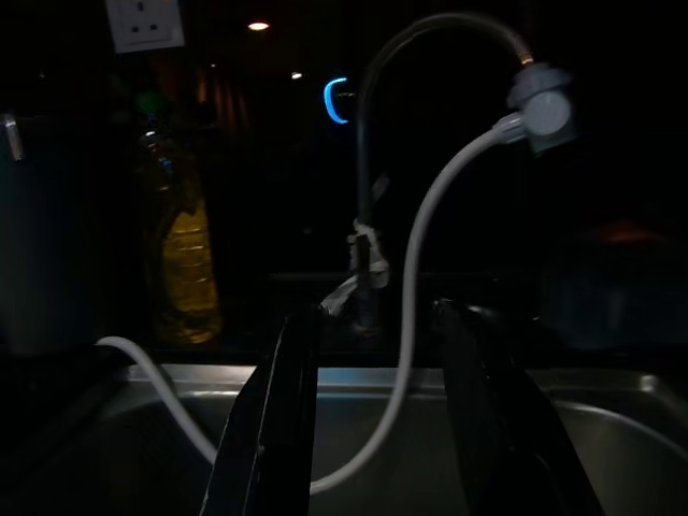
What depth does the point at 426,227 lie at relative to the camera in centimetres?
37.2

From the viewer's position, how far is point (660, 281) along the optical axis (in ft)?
1.31

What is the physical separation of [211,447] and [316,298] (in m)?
0.20

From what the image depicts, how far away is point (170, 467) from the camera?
1.414 ft

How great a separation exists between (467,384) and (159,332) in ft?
1.60

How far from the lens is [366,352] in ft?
1.48

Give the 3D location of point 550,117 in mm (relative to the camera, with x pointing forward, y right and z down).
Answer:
(302, 143, -89)

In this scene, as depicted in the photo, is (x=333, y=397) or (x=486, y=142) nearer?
(x=486, y=142)

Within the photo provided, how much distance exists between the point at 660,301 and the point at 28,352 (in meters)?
0.64

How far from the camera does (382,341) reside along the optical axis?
0.46 meters

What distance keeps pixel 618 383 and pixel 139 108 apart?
0.54 meters

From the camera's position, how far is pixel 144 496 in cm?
42.3

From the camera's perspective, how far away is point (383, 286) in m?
0.42

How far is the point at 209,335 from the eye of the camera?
0.49 meters

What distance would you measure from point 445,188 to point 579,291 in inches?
7.29

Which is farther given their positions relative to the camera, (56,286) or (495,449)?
(56,286)

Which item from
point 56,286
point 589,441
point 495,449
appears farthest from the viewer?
point 56,286

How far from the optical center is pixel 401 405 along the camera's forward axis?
1.373 feet

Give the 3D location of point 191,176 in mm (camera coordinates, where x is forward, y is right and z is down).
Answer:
(454, -159, -72)

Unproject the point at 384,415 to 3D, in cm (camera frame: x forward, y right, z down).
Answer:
(41.4, 3.8, 16.2)

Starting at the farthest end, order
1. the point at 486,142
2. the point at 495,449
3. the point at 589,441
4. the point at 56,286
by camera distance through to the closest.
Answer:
the point at 56,286, the point at 589,441, the point at 486,142, the point at 495,449

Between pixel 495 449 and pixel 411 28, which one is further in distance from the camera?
pixel 411 28

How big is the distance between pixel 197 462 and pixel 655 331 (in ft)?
1.53
